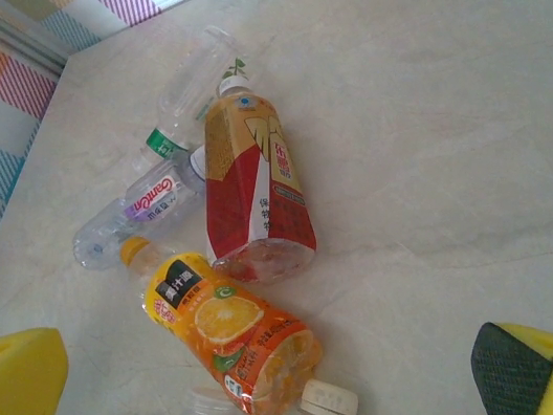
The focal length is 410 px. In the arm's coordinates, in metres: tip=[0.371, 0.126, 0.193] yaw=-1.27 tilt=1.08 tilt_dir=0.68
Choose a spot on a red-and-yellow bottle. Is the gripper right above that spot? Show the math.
Red-and-yellow bottle: at (252, 192)
Going straight down, the gripper lands at: (455, 386)
Gap right in the image ≈ -0.090 m
Gap up in the image ≈ 0.119 m
Image right, in the arm's axes = (cos(yaw), sin(yaw)) = (cos(-1.27), sin(-1.27)) = (0.296, -0.955)
Image up, in the arm's axes = (-sin(yaw), cos(yaw)) = (0.955, 0.296)
Move = gap right * image right + gap up * image up = -0.090 * (0.296, -0.955) + 0.119 * (0.955, 0.296) = (0.087, 0.121) m
New position = tip + move = (0.371, 0.126) + (0.087, 0.121) = (0.458, 0.247) m
Length of the move = sqrt(0.087^2 + 0.121^2) = 0.149 m
Lined up (within 0.02 m)? 0.149 >= 0.02, so no
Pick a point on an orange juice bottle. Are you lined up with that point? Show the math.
Orange juice bottle: at (231, 332)
Going straight down, the gripper lands at: (455, 386)
Gap right in the image ≈ -0.111 m
Gap up in the image ≈ 0.031 m
Image right, in the arm's axes = (cos(yaw), sin(yaw)) = (cos(-1.27), sin(-1.27)) = (0.296, -0.955)
Image up, in the arm's axes = (-sin(yaw), cos(yaw)) = (0.955, 0.296)
Move = gap right * image right + gap up * image up = -0.111 * (0.296, -0.955) + 0.031 * (0.955, 0.296) = (-0.003, 0.115) m
New position = tip + move = (0.371, 0.126) + (-0.003, 0.115) = (0.368, 0.241) m
Length of the move = sqrt((-0.003)^2 + 0.115^2) = 0.115 m
Lined up (within 0.02 m)? 0.115 >= 0.02, so no
